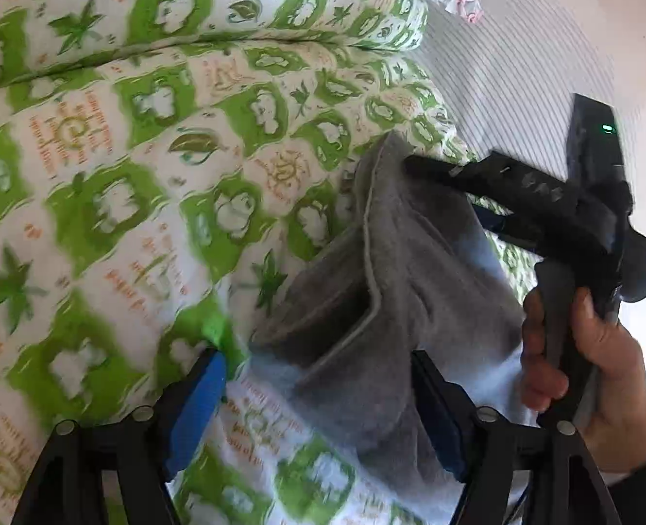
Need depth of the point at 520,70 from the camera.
31.8 cm

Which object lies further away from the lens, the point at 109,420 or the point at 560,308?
the point at 560,308

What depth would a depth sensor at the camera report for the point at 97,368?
7.4 cm

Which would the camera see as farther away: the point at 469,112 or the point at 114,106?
the point at 469,112

